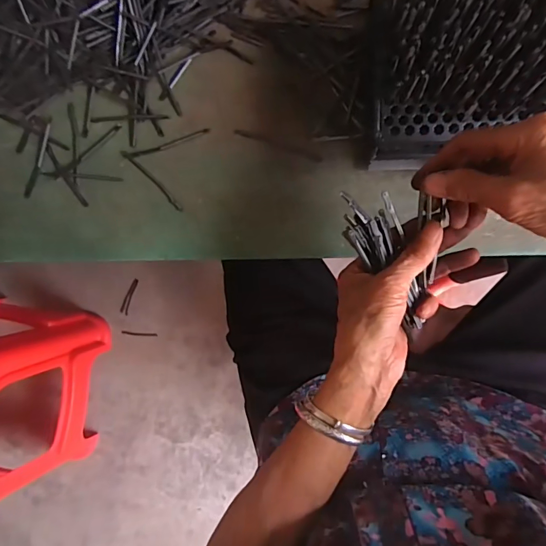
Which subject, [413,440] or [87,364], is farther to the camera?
[87,364]

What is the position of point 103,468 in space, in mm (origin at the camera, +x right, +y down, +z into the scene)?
(-453, 524, 1088)

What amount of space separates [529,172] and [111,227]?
404mm

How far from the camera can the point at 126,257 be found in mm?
462

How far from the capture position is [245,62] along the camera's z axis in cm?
44.5

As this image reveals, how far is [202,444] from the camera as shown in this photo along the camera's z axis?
1.06 metres

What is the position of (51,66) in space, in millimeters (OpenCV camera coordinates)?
(-247, -231, 454)

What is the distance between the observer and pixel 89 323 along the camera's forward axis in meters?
1.04

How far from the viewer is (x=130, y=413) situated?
3.488 ft

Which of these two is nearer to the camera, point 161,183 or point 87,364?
point 161,183

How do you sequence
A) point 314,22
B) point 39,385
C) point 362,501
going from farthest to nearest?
point 39,385, point 314,22, point 362,501

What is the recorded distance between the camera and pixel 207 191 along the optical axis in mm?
450

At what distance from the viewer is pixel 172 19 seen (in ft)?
1.47

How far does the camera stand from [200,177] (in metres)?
0.45

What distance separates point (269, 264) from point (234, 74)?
0.763 ft

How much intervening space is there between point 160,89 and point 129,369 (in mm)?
813

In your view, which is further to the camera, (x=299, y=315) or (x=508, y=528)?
(x=299, y=315)

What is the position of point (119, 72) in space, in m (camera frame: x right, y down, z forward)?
(-0.172, -0.225, 0.456)

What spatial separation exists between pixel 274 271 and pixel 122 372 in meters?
0.72

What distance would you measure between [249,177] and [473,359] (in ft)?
1.14

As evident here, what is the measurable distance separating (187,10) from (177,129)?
0.418 ft

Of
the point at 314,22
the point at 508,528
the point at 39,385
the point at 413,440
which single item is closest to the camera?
the point at 508,528

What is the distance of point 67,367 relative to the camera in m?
0.94
